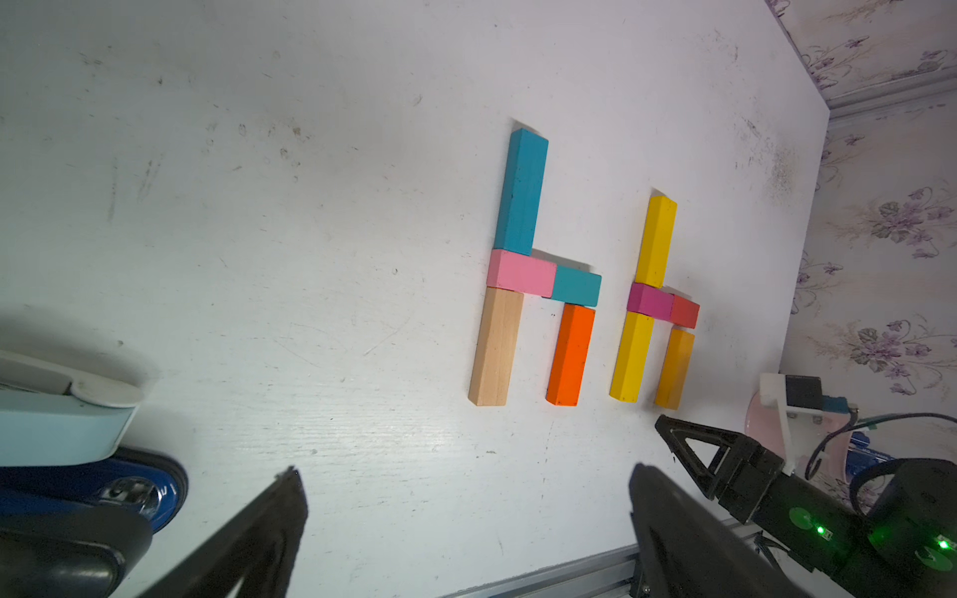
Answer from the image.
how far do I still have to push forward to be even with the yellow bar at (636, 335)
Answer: 24.2 cm
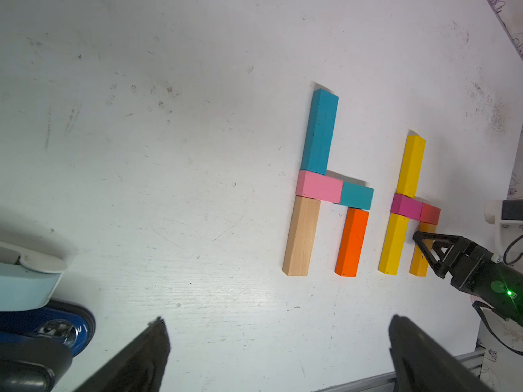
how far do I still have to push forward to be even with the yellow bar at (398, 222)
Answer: 24.4 cm
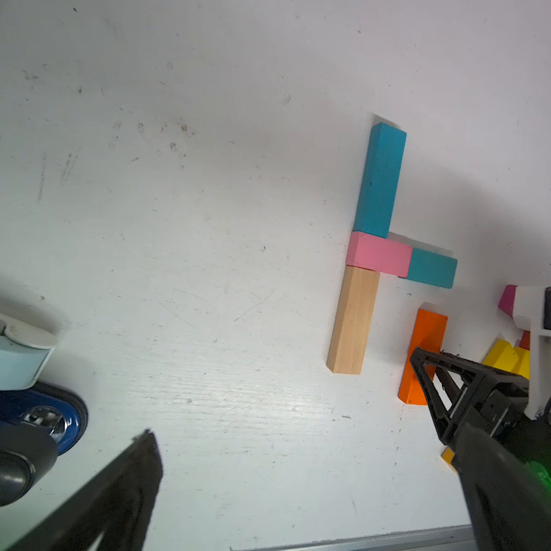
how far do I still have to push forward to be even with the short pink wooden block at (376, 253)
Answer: 19.0 cm
